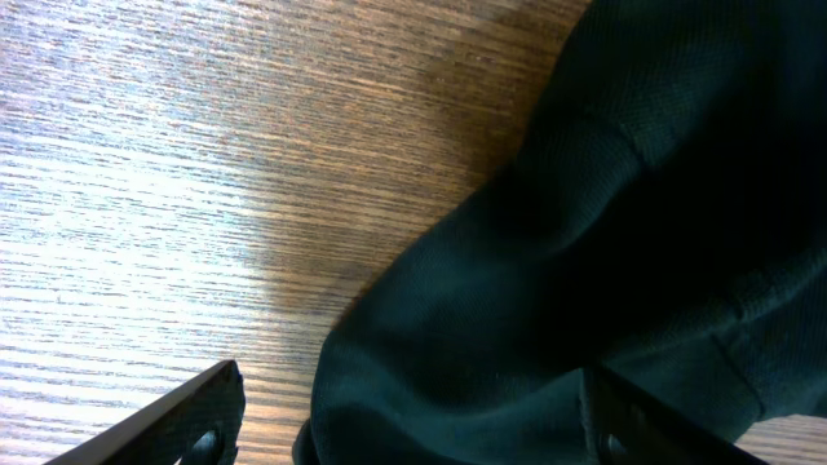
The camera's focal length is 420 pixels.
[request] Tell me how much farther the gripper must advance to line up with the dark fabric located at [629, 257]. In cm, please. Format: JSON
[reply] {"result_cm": 1.6}
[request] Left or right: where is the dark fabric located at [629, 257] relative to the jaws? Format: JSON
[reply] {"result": "right"}
